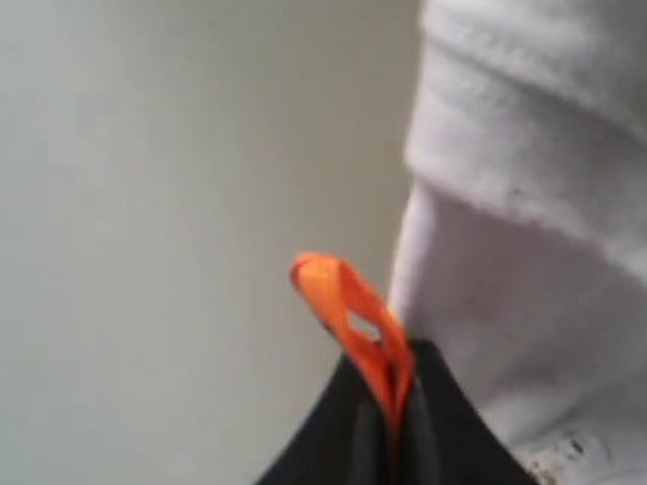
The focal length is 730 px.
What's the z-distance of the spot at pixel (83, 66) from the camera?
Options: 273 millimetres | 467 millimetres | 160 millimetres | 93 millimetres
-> 467 millimetres
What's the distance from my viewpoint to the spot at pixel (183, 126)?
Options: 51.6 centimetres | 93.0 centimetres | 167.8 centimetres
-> 51.6 centimetres
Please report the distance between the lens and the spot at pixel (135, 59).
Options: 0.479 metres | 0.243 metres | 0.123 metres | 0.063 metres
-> 0.479 metres
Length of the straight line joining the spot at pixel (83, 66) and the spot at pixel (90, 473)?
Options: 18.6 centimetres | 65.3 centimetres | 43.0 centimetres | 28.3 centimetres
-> 28.3 centimetres
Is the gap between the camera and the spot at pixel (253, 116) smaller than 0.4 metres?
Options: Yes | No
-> No
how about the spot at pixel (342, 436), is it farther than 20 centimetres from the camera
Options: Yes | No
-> No
